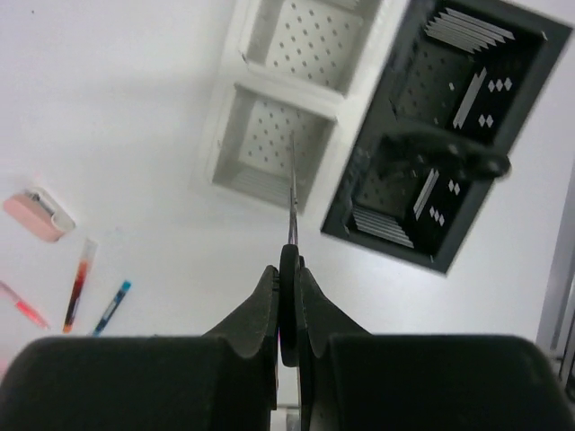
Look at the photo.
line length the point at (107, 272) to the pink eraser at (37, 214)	10.4 cm
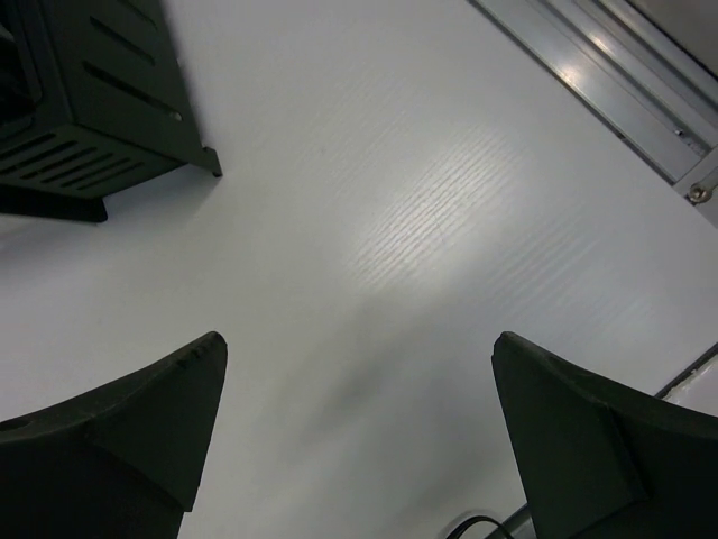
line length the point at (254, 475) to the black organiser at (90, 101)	25.3 cm
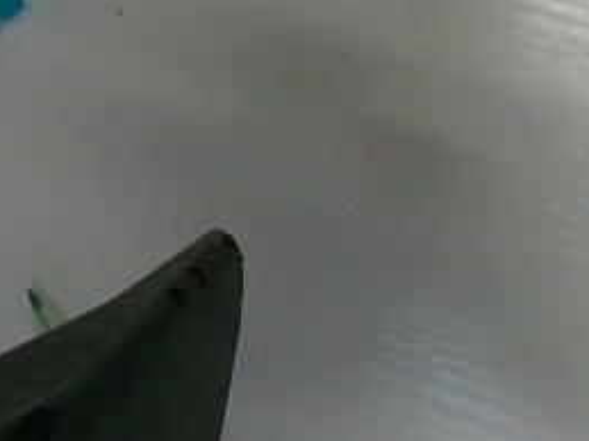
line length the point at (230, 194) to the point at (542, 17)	9.3 cm
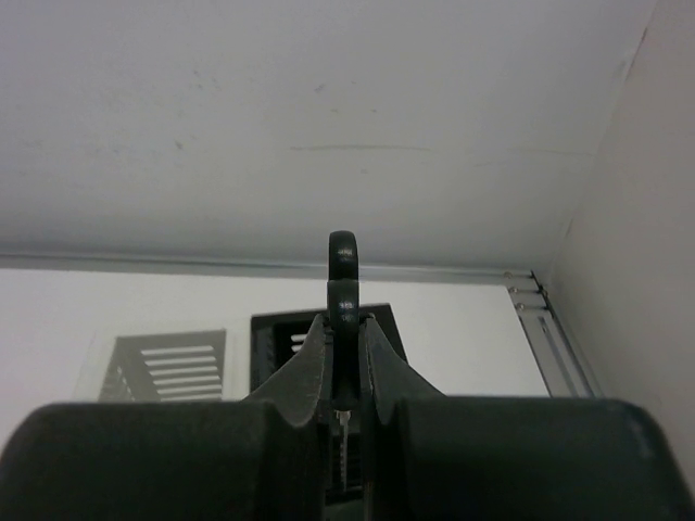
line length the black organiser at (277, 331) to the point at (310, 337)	19.5 cm
